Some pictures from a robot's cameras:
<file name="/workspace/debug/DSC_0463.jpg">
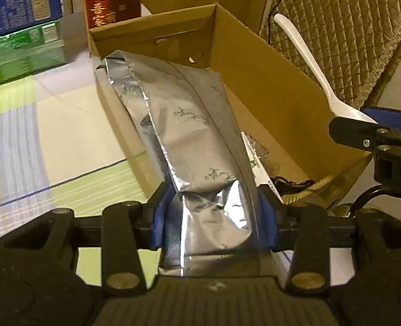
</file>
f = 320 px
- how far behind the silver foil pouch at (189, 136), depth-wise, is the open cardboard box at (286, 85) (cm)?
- 26.8 cm
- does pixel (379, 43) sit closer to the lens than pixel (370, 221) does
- No
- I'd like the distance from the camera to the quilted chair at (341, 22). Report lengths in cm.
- 66.4 cm
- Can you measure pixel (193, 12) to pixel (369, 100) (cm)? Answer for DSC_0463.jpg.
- 55.5 cm
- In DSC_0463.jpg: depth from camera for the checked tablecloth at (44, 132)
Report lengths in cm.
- 43.3 cm
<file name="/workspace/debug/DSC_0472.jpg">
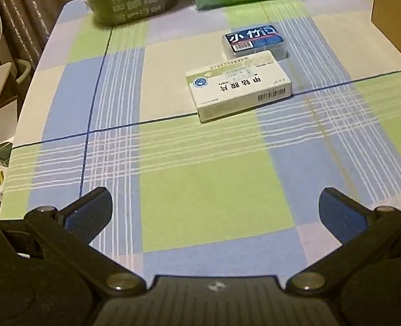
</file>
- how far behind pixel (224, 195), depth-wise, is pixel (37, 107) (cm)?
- 12.1 cm
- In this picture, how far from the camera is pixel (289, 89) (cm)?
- 37.2 cm
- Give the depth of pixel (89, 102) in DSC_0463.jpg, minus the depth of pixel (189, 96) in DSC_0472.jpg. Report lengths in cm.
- 7.0 cm
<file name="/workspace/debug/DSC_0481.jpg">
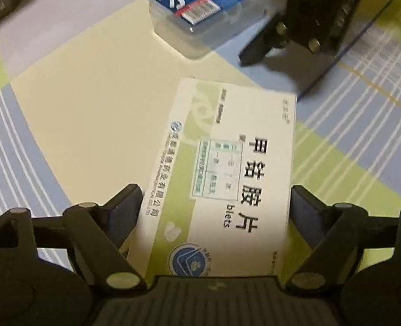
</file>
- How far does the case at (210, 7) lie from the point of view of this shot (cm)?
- 20.4 cm
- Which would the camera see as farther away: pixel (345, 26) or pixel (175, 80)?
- Pixel (175, 80)
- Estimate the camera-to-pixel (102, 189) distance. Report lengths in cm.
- 17.9 cm
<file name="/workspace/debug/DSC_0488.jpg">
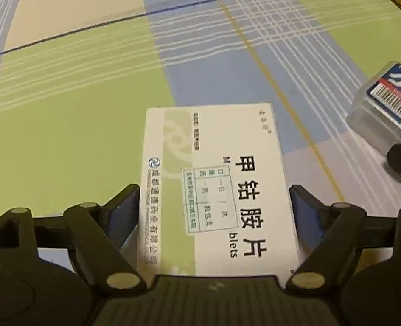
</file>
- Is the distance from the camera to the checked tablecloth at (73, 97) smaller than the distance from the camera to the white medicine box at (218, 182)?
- No
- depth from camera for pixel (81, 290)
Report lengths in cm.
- 6.0 cm
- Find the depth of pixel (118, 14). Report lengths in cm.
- 25.9 cm
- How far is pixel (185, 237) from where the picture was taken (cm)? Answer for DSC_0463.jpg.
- 10.8 cm
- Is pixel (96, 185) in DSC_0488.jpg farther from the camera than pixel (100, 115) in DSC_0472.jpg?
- No
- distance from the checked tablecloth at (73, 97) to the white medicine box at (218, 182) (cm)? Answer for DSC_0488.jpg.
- 13.5 cm
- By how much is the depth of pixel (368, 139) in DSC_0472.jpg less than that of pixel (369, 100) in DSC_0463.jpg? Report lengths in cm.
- 41.6 cm
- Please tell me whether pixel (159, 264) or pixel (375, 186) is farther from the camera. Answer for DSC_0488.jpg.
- Pixel (375, 186)
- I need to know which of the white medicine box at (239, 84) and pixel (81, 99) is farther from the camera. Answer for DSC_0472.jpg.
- Pixel (81, 99)
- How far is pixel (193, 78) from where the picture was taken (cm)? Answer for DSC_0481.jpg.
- 21.1 cm
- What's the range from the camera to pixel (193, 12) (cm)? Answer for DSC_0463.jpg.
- 43.8 cm
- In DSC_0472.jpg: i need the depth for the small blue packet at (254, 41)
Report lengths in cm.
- 40.6 cm
